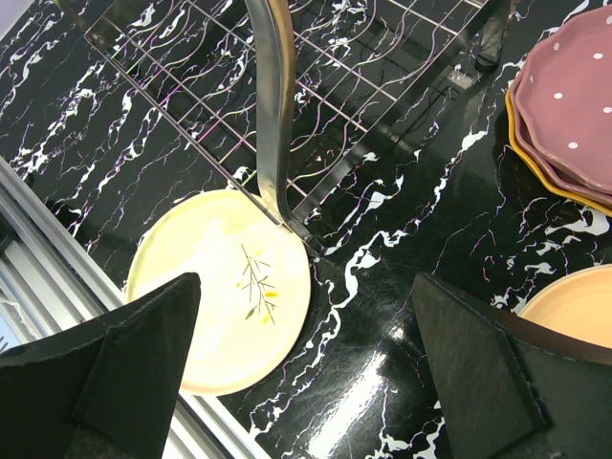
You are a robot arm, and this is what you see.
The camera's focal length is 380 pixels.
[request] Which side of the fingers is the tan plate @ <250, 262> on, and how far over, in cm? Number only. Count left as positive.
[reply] +6.0
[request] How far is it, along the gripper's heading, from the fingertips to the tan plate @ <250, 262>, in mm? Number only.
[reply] 147
